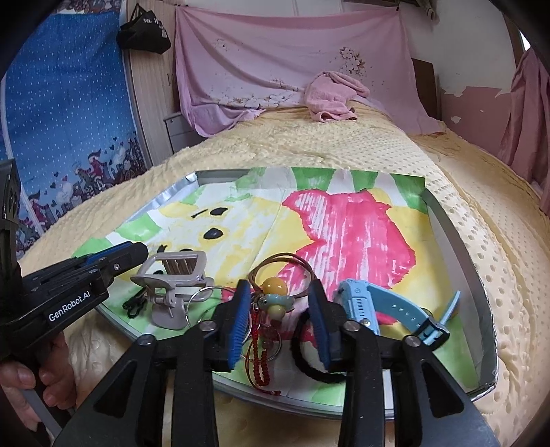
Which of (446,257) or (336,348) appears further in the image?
(446,257)

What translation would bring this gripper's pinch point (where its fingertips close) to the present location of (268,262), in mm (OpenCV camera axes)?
(-8, -9, 56)

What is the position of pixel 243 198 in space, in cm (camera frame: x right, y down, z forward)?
(-4.4, -4.5, 28.0)

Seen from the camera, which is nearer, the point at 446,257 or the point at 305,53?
the point at 446,257

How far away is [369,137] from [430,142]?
0.506 meters

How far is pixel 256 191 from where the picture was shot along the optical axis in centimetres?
28.4

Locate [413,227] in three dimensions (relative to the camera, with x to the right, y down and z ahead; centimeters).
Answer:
(15.3, -0.6, 20.0)

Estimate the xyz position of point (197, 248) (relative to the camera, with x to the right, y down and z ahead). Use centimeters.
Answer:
(-8.2, 1.7, 20.9)

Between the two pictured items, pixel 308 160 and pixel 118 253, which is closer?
pixel 118 253

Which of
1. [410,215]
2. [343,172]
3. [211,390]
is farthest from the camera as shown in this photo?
[343,172]

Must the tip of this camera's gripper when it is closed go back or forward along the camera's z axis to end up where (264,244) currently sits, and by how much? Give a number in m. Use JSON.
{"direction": "forward", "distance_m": 0.078}

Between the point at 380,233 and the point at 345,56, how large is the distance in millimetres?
1470

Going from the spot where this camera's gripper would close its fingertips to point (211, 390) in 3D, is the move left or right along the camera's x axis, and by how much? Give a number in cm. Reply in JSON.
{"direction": "left", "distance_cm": 2.1}

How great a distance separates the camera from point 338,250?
0.191 m

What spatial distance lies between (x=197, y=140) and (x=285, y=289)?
1.323 m

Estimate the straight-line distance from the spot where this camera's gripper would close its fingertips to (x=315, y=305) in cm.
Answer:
3.7

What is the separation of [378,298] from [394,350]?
0.056 m

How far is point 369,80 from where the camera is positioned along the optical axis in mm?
1039

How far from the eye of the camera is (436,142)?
0.748 metres

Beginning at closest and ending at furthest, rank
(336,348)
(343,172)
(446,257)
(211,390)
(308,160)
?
(211,390), (336,348), (446,257), (343,172), (308,160)

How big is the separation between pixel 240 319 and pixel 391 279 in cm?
13.0

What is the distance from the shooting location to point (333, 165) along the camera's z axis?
0.363 meters

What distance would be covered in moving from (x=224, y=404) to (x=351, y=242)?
175 millimetres

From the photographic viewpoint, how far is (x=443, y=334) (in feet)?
0.280

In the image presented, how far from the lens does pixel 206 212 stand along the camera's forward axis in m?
0.265

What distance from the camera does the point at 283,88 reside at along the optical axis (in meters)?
1.039

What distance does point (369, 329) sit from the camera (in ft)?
0.245
